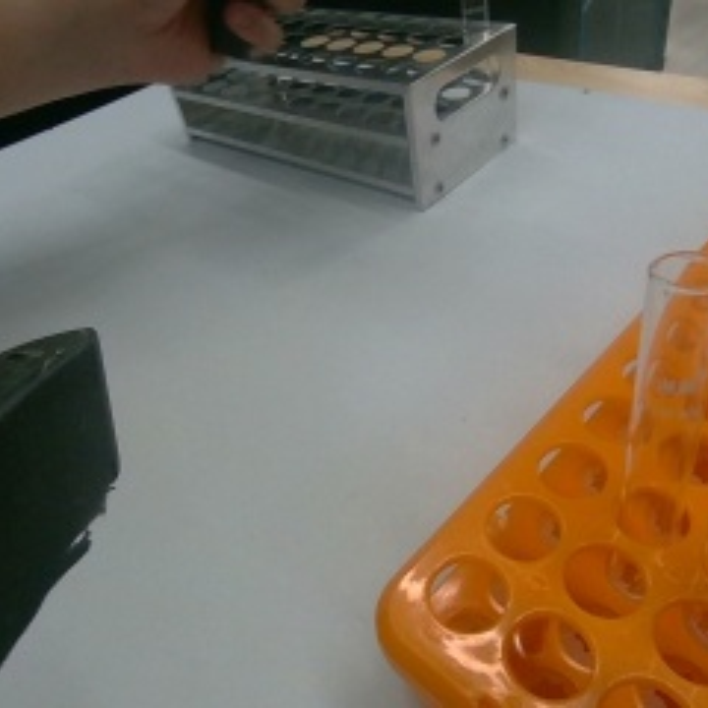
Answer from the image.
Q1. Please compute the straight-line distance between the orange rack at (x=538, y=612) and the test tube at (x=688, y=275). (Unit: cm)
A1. Around 8 cm, point to point.

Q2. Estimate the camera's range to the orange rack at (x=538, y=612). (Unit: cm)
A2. The orange rack at (x=538, y=612) sits about 14 cm away.

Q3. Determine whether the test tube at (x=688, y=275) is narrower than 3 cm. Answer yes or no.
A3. yes

